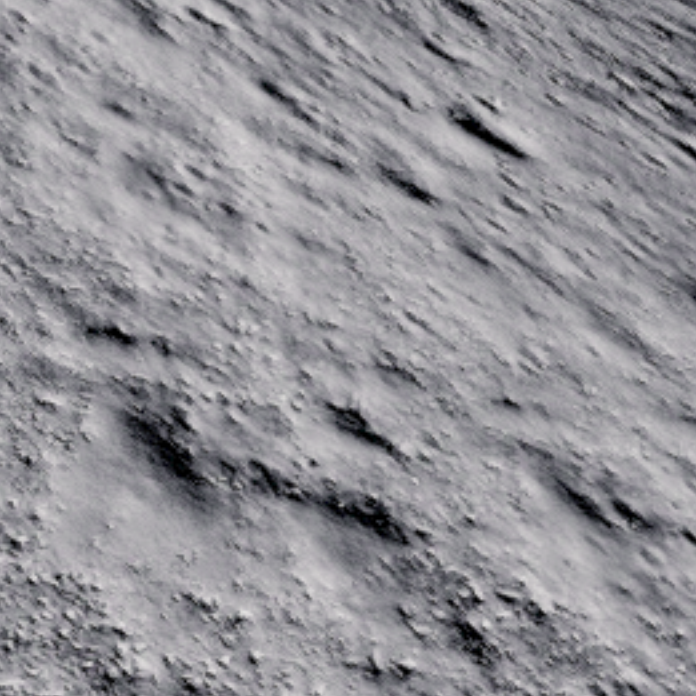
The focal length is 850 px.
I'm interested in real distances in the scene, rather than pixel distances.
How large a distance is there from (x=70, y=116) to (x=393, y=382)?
4.88m

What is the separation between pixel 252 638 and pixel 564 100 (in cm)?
1435

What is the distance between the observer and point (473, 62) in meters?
17.3

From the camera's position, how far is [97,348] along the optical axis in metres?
7.76

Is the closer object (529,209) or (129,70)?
(129,70)

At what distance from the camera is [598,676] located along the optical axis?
22.1 feet

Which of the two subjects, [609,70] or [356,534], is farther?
[609,70]

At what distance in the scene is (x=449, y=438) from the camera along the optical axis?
8.52 meters

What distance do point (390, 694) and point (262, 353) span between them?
3.72 m

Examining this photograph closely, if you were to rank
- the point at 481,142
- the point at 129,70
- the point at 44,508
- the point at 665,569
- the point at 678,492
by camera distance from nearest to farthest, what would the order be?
the point at 44,508, the point at 665,569, the point at 678,492, the point at 129,70, the point at 481,142

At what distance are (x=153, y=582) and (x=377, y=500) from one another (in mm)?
2237

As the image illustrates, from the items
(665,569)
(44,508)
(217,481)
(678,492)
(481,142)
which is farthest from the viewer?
(481,142)

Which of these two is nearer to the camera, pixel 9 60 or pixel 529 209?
pixel 9 60

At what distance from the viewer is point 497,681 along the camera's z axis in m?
6.39

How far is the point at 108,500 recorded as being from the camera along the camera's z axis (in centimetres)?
652

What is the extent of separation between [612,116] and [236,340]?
39.8 ft

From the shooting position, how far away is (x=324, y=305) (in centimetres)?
956

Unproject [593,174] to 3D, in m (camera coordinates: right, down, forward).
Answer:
(4.28, -2.87, 15.29)

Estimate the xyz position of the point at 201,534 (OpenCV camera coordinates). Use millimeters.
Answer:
(-1132, 1481, 6573)

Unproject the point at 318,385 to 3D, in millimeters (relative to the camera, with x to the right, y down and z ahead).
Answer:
(-271, 422, 8494)

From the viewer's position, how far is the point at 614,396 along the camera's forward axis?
33.3ft

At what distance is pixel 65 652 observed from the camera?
215 inches

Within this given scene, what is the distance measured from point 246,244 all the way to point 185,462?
350cm
